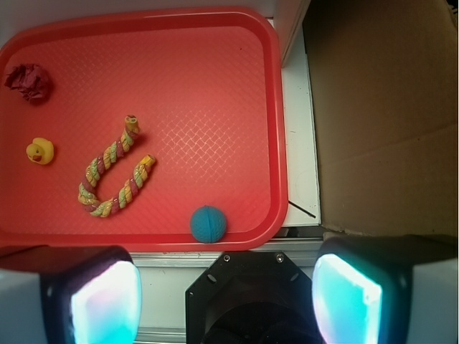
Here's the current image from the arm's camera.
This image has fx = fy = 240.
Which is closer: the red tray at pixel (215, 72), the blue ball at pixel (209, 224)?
blue ball

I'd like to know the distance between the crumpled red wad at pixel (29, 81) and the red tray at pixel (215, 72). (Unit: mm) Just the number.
238

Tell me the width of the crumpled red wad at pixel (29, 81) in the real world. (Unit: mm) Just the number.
54

